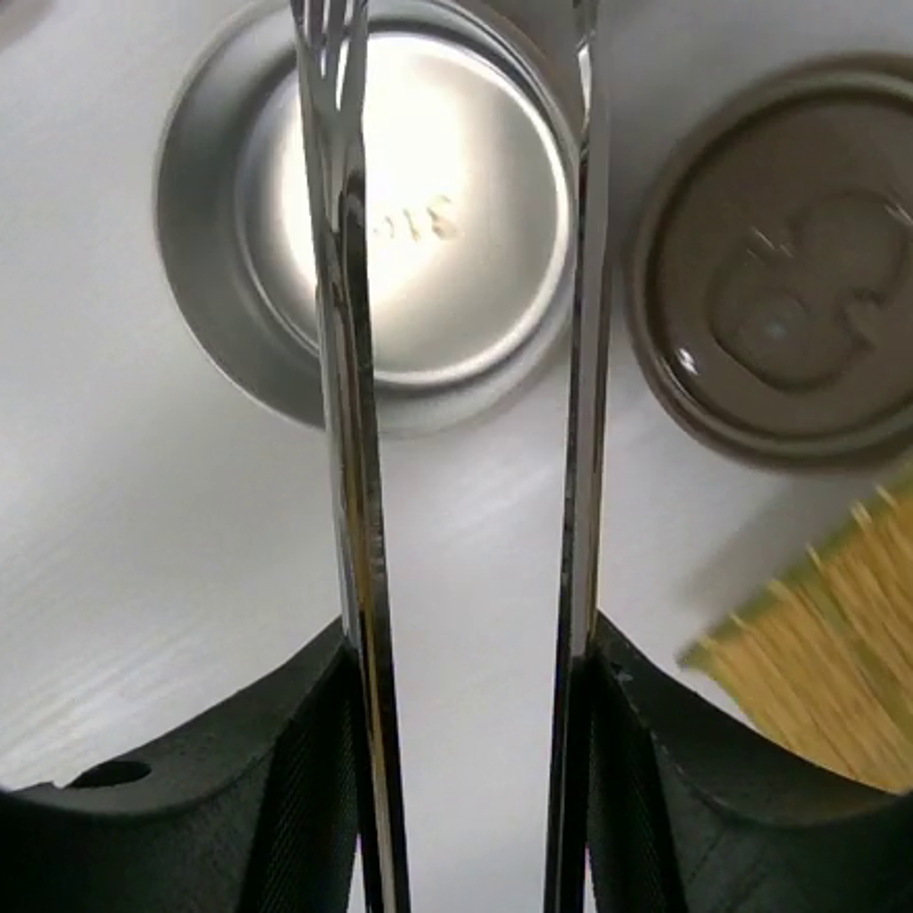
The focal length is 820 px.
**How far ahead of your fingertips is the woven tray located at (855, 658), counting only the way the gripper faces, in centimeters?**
5.4 centimeters from the fingertips.

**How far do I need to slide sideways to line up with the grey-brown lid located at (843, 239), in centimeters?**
10.7 centimeters to the right, more or less.

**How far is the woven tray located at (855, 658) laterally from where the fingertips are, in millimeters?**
Probably 126 millimeters to the right.

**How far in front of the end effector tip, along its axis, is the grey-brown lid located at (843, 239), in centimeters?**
The grey-brown lid located at (843, 239): 13.0 centimeters.

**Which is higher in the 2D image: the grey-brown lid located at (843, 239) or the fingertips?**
The grey-brown lid located at (843, 239) is higher in the 2D image.

